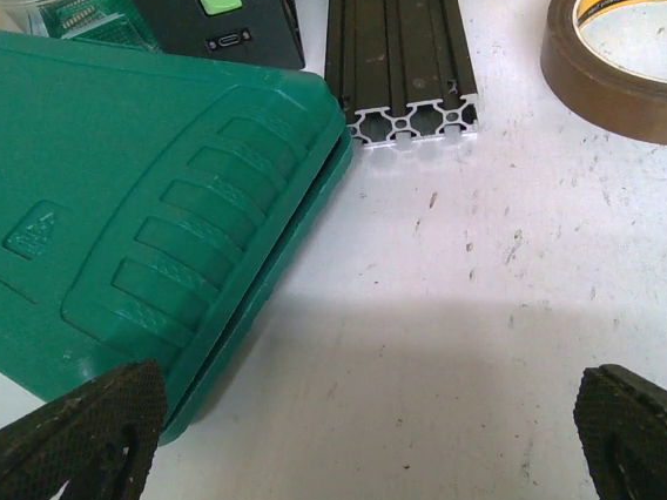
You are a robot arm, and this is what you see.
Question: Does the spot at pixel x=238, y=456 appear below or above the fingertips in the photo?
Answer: Below.

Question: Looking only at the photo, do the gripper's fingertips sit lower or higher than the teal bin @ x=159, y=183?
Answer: Lower.

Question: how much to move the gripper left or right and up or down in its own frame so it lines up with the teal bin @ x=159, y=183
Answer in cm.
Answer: 6.3cm to the left; 2.7cm up.

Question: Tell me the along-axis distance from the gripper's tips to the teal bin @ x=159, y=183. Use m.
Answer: About 0.054m.

